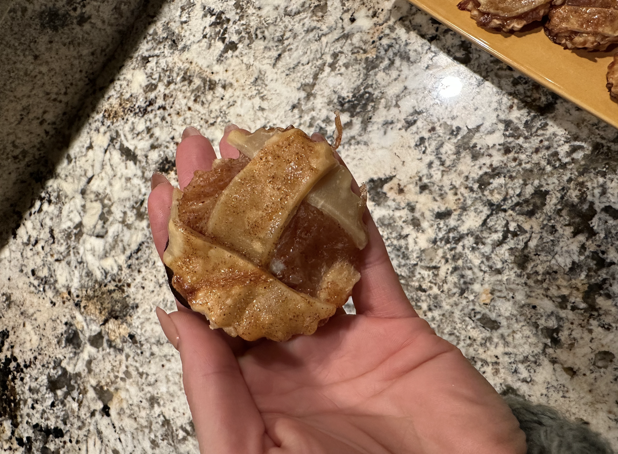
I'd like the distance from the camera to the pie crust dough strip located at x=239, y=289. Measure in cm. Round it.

20

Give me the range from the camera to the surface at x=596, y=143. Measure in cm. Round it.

25

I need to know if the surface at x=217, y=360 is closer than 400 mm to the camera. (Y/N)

Y

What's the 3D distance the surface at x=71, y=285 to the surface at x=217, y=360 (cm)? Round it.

12

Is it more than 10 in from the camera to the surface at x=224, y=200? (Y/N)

N

